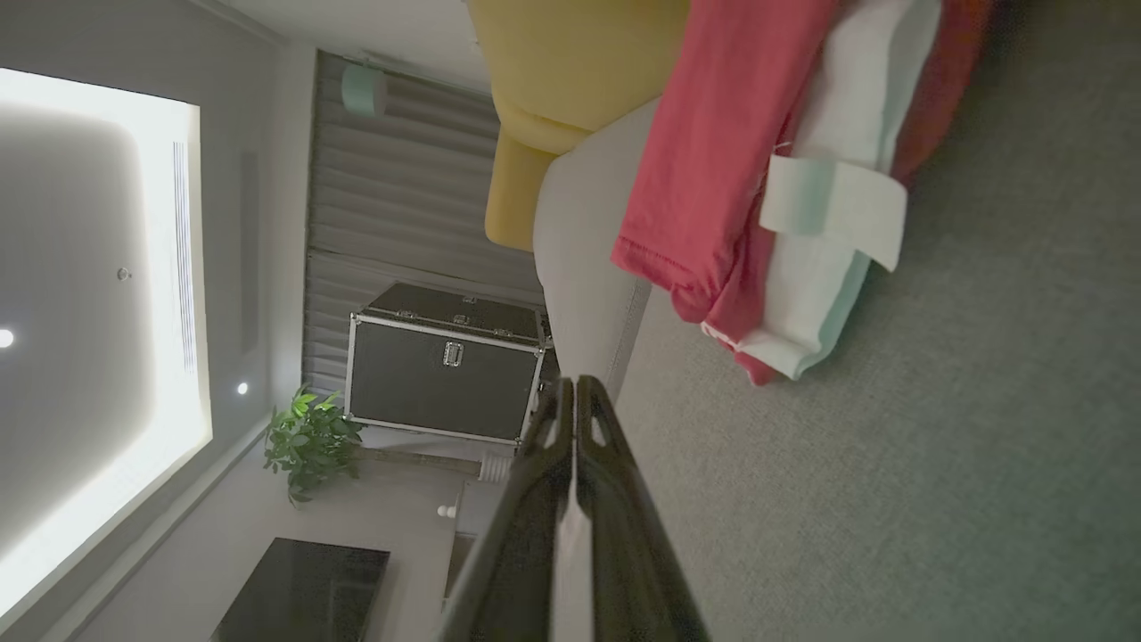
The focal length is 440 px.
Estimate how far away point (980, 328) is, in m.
0.119
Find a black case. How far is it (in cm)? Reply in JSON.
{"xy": [446, 346], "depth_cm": 270.1}
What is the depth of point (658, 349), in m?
0.337
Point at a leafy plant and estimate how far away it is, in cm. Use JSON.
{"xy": [310, 433], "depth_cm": 308.4}
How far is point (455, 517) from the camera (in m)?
2.909
